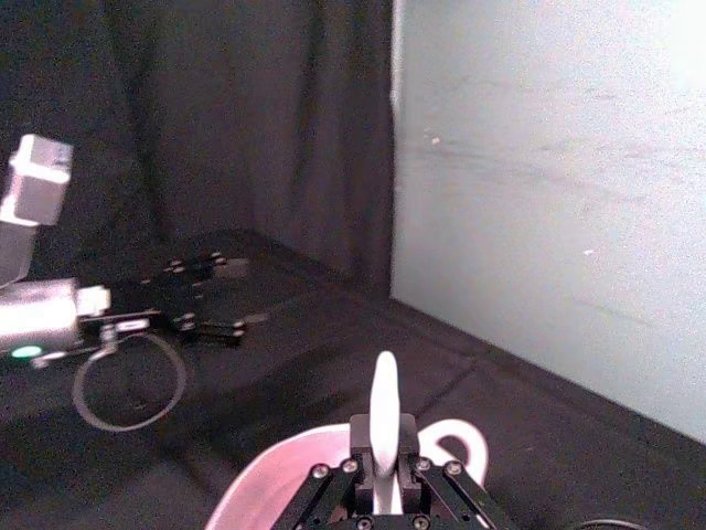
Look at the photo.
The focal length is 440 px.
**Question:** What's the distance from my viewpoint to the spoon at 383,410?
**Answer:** About 14.5 cm

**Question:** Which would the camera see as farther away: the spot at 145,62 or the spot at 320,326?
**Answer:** The spot at 145,62

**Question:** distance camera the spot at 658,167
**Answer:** About 60.7 cm

